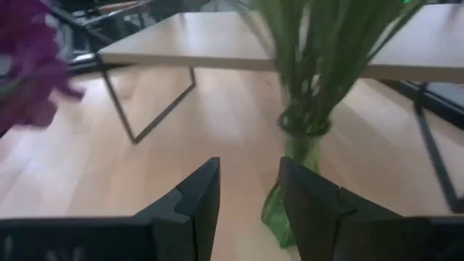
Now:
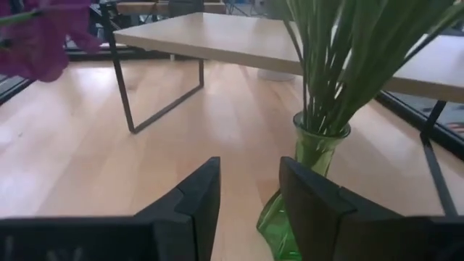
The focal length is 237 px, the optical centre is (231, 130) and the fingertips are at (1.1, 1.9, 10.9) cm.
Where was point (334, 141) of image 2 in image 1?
[318, 137]
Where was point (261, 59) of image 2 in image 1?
[249, 62]
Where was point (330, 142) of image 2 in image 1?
[314, 138]
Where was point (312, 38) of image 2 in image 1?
[282, 42]
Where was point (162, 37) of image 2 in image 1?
[148, 49]
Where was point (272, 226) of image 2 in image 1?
[275, 217]
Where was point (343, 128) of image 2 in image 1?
[325, 123]
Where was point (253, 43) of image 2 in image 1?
[239, 44]
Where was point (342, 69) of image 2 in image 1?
[315, 70]
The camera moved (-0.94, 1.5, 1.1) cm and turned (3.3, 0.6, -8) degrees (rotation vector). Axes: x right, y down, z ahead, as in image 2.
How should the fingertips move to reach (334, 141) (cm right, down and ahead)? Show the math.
In image 1: (318, 137)
Lens distortion: small
With the camera's turn undone = (318, 137) rotated by (-3.3, -0.6, 8) degrees = (313, 163)
Shift in y = 163 - 141 = 22 px
Pixels from centre = 163 - 130 = 33 px
Depth = (focal length · move down - pixels from centre · move ahead) / shift = (237 · 1.5 - 33 · 1.1) / 22 = (355.5 - 36.3) / 22 = 319.2 / 22 = 14.5 cm
Right of the camera = (x - centre x) · depth / focal length = (334 - 231) · 14.5 / 237 = 6.3 cm
Down from the camera = (y - centre y) · depth / focal length = (141 - 130) · 14.5 / 237 = 0.7 cm
From the fingertips = (right, down, depth) - fingertips = (6.3, 0.7, 14.5) - (1.1, 1.9, 10.9) = (5.2, -1.2, 3.6) cm
Between the fingers? no
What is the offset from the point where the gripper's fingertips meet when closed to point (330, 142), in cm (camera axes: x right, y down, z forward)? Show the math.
In image 1: (314, 138)
Lens distortion: small
With the camera's turn undone = (314, 138) rotated by (-3.3, -0.6, 8) degrees = (309, 163)
Shift in x = 309 - 330 = -21 px
Pixels from centre = 309 - 231 = 78 px
Depth = (focal length · move right - pixels from centre · move ahead) / shift = (237 · (-0.94) - 78 · 1.1) / (-21) = (-222.78 - 85.8) / (-21) = -308.58 / (-21) = 14.7 cm
Right of the camera = (x - centre x) · depth / focal length = (330 - 231) · 14.7 / 237 = 6.1 cm
Down from the camera = (y - centre y) · depth / focal length = (142 - 130) · 14.7 / 237 = 0.7 cm
From the fingertips = (right, down, depth) - fingertips = (6.1, 0.7, 14.7) - (1.1, 1.9, 10.9) = (5.0, -1.2, 3.8) cm
Between the fingers? no
